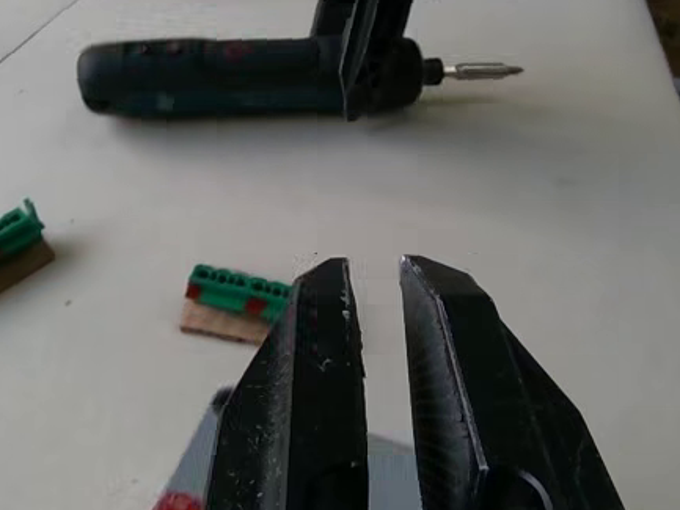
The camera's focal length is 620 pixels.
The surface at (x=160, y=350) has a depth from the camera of 0.221 m.
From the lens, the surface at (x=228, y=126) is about 0.314 m away.
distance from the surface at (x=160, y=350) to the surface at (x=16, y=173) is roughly 0.124 m
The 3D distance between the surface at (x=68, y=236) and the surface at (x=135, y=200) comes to 0.034 m.
